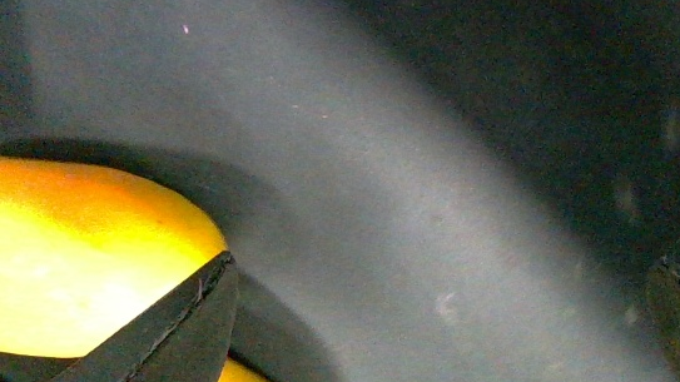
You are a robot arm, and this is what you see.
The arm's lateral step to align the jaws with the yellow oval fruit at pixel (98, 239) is 9.0 centimetres to the left.
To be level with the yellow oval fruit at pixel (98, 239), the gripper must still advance 3.0 centimetres.
